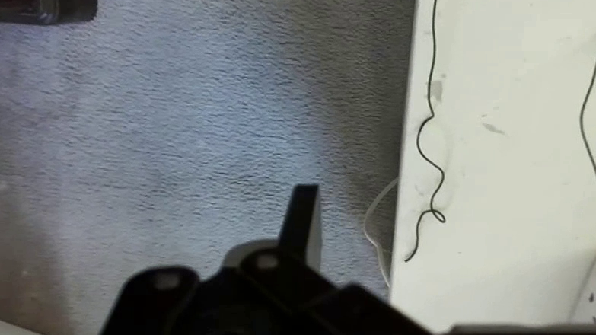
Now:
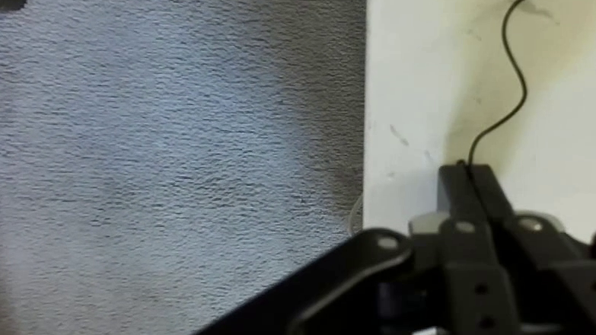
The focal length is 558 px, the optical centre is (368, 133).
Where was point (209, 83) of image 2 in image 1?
[248, 93]
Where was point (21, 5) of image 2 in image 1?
[91, 18]
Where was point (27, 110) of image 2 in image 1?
[89, 107]
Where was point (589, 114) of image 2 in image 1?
[521, 184]
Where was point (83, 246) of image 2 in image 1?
[129, 226]
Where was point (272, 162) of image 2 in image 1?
[297, 164]
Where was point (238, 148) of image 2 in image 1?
[269, 150]
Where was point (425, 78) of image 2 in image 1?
[432, 160]
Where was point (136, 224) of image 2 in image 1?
[176, 211]
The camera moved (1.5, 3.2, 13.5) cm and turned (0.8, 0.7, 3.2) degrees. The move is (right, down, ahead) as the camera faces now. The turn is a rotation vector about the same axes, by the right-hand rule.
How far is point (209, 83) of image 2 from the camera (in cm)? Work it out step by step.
In image 1: (248, 93)
Lens distortion: small
Corrected for the turn = (248, 93) rotated by (-0.8, -0.7, -3.2) degrees = (239, 108)
Shift in x = 239 − 209 = 30 px
Pixels from centre = 239 − 368 = -129 px
Depth = (focal length × move right − pixels from centre × move ahead) / shift = (558 × 1.5 − (-129) × 13.5) / 30 = (837 − (-1741.5)) / 30 = 2578.5 / 30 = 86.0 cm
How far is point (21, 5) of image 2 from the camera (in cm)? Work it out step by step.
In image 1: (91, 18)
Lens distortion: small
Corrected for the turn = (91, 18) rotated by (-0.8, -0.7, -3.2) degrees = (77, 41)
Shift in x = 77 − 21 = 56 px
Pixels from centre = 77 − 368 = -291 px
Depth = (focal length × move right − pixels from centre × move ahead) / shift = (558 × 1.5 − (-291) × 13.5) / 56 = (837 − (-3928.5)) / 56 = 4765.5 / 56 = 85.1 cm
